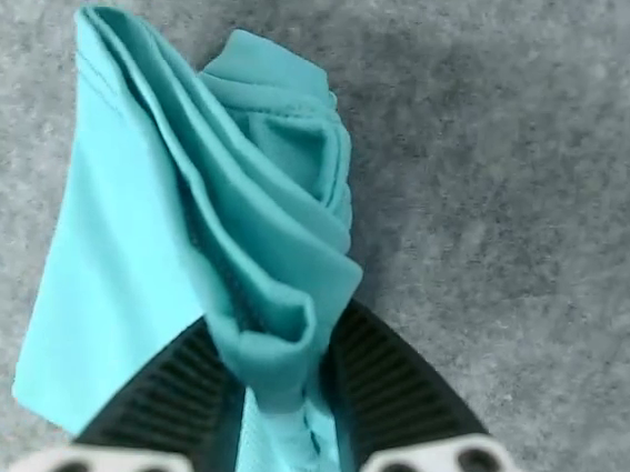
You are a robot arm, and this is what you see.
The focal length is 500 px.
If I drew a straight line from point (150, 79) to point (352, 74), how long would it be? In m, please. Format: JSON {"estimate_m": 0.082}
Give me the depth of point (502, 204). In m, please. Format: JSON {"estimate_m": 0.174}
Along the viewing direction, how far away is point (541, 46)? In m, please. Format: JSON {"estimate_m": 0.168}
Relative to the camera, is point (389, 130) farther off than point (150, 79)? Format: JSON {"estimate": true}
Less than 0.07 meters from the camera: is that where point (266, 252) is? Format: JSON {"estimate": false}
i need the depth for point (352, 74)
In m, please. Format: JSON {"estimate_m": 0.182}
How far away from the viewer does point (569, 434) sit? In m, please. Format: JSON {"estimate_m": 0.177}
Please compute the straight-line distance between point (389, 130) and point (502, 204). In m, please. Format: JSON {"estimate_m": 0.048}
